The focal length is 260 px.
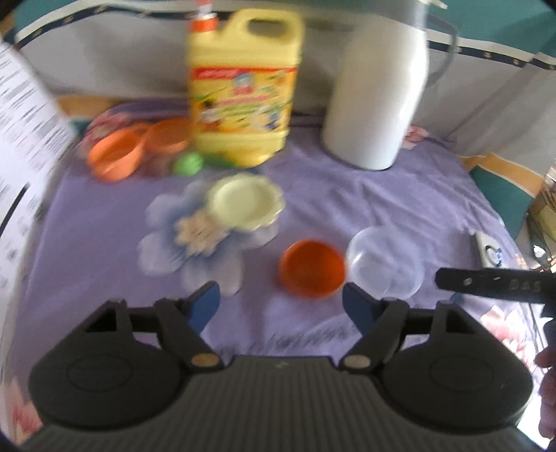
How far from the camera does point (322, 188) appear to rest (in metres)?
0.374

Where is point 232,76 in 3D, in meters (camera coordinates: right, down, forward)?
(-0.062, -0.195, 0.298)

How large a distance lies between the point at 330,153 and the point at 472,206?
1.001 feet

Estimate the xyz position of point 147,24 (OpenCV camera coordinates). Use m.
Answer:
(-0.241, -0.362, 0.318)

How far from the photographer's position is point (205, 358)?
61 mm

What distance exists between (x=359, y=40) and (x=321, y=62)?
0.151 meters

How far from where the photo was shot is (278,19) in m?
0.265

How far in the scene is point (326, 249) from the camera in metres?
0.269

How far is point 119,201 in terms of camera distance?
12.39 inches

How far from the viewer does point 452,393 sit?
0.040 m

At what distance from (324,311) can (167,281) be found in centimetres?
17.0

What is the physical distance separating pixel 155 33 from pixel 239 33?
0.683 ft

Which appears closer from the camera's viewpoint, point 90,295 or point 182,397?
point 182,397

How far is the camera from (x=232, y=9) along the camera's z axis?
346 millimetres

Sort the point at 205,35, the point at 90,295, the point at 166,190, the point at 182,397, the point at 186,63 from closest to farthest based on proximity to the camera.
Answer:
the point at 182,397, the point at 90,295, the point at 205,35, the point at 166,190, the point at 186,63

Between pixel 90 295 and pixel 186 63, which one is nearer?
pixel 90 295

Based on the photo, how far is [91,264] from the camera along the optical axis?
0.251 meters

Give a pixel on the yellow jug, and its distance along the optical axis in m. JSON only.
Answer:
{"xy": [243, 101], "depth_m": 0.330}
